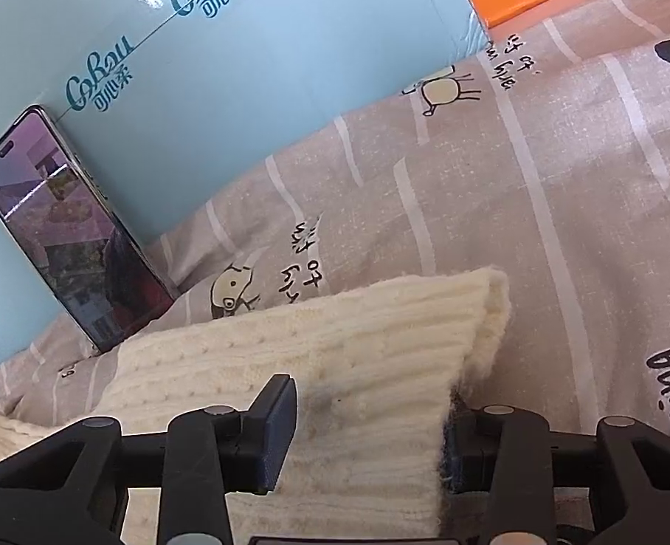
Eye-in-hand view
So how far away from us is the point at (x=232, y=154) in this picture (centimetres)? 33.4 cm.
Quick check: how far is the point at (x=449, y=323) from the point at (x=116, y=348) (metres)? 0.247 m.
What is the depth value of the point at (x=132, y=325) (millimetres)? 328 mm.
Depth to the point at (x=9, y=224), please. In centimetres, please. 31.4 cm.
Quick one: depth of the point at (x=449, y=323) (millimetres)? 136 mm.
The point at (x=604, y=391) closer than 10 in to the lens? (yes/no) Yes.
